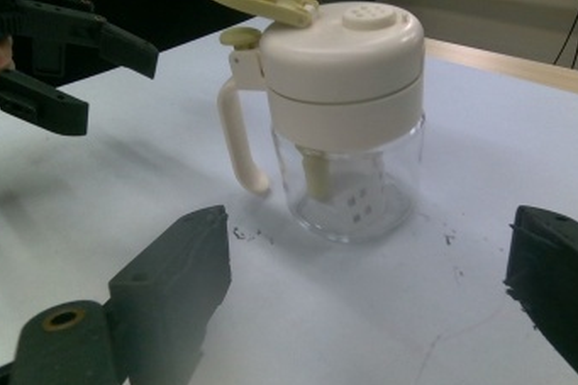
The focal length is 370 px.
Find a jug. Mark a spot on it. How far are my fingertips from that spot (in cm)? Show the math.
Where the fingertips would meet: pixel (364, 222), depth ≈ 11.2 cm
Jug: pixel (331, 61), depth ≈ 14.9 cm
Forward = object depth - fingertip depth = 14.9 - 11.2 = 3.7 cm
Right of the fingertips ≈ -1.0 cm
Down from the fingertips ≈ -6.3 cm
Total distance = sqrt(forward^2 + right^2 + down^2) = sqrt(3.7^2 + (-1.0)^2 + (-6.3)^2) = 7.4 cm
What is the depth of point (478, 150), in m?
0.28
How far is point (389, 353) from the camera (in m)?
0.17
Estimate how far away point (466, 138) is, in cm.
29.3
